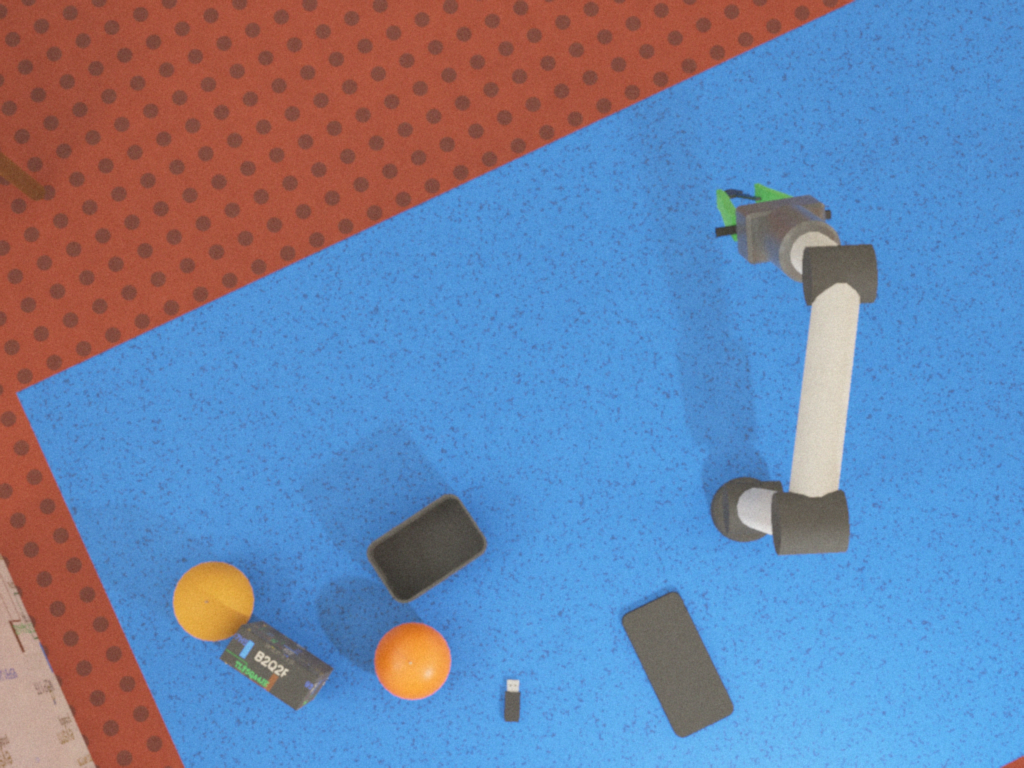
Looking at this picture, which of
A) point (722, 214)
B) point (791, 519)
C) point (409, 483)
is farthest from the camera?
point (409, 483)

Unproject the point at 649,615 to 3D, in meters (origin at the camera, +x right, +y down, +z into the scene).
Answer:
(0.145, 0.244, 1.884)

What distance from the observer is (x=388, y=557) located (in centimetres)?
189.5

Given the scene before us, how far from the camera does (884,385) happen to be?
1918mm

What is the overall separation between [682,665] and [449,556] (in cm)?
27.0

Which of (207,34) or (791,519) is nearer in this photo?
(791,519)

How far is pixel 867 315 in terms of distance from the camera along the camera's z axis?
192.6cm

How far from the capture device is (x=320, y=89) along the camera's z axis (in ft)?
9.55

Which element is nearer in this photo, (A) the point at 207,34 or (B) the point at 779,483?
(B) the point at 779,483

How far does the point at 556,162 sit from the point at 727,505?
1.394 feet

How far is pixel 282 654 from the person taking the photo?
173.4cm

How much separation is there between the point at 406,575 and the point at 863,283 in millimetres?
620

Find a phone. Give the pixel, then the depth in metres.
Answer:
(677, 664), 1.879 metres

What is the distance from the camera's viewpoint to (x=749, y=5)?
9.605 feet

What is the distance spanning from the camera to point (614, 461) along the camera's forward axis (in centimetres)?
190.9

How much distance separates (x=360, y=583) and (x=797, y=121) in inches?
27.06

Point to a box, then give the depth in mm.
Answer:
(276, 664), 1733 mm

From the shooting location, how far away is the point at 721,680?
73.96 inches

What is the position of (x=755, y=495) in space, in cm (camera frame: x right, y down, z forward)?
(23.3, 10.7, 171.1)
